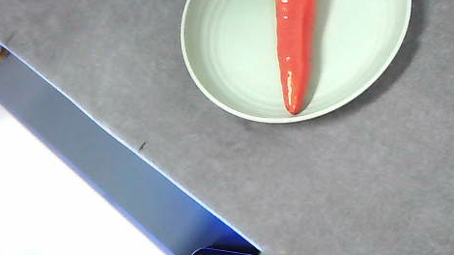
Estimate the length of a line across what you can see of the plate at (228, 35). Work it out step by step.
Real size: about 19.2 cm
Edge pixels: (181, 35), (404, 35)
Size in the image = 404 - 181 = 223 px
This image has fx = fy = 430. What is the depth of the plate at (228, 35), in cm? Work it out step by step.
Depth = focal length * real size / size in the image = 430 * 19.2 / 223 = 37.0 cm
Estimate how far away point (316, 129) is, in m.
0.36
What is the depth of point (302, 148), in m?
0.36
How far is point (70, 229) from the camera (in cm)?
39.1
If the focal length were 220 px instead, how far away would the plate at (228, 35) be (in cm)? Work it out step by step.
Depth = focal length * real size / size in the image = 220 * 19.2 / 223 = 18.9 cm
